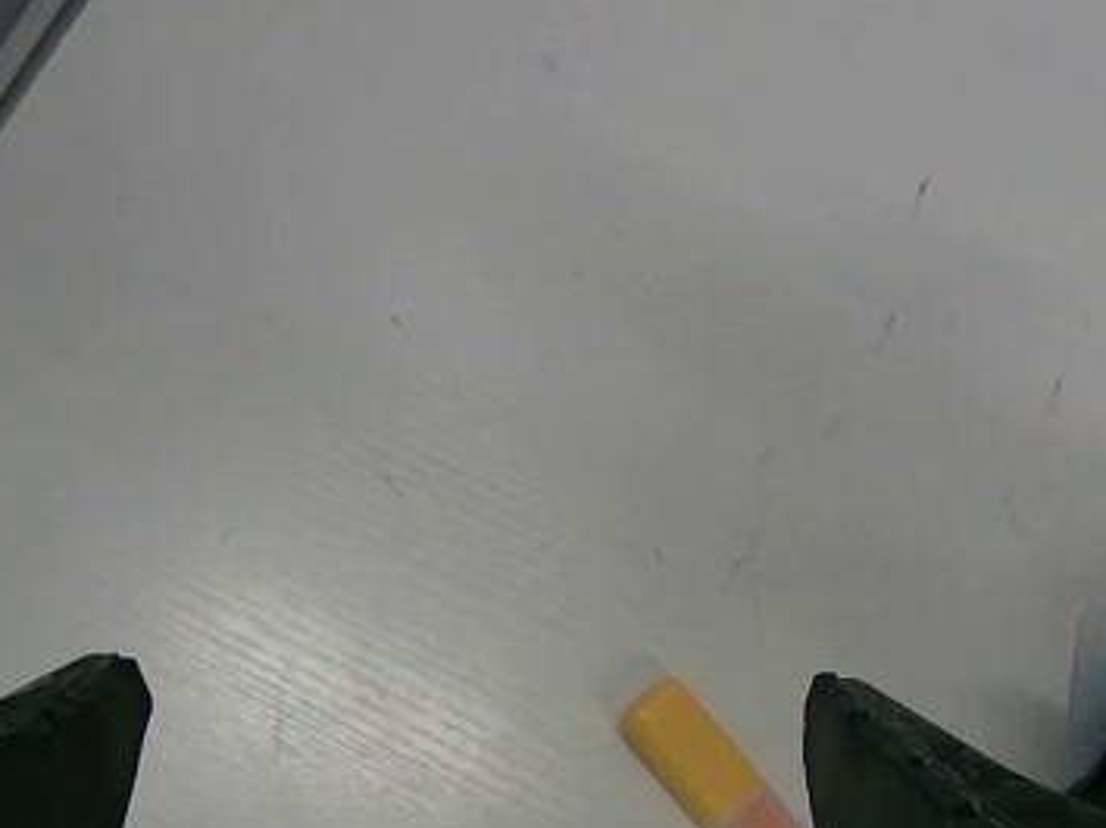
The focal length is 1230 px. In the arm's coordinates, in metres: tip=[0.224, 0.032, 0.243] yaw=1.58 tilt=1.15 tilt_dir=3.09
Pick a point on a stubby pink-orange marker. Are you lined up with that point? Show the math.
Stubby pink-orange marker: at (673, 732)
Spot straight below the gripper: (408, 811)
Error right in the image: about 0.079 m
Error up in the image: about 0.023 m
Image right, in the arm's axes = (cos(yaw), sin(yaw)) = (cos(1.58), sin(1.58)) = (-0.009, 1.000)
Image up, in the arm's axes = (-sin(yaw), cos(yaw)) = (-1.000, -0.009)
Move = error right * image right + error up * image up = 0.079 * (-0.009, 1.000) + 0.023 * (-1.000, -0.009) = (-0.024, 0.079) m
Goal = tip + move = (0.224, 0.032) + (-0.024, 0.079) = (0.200, 0.111) m
Distance to move = sqrt((-0.024)^2 + 0.079^2) = 0.083 m
Lined up (within 0.02 m)? 0.083 >= 0.02, so no
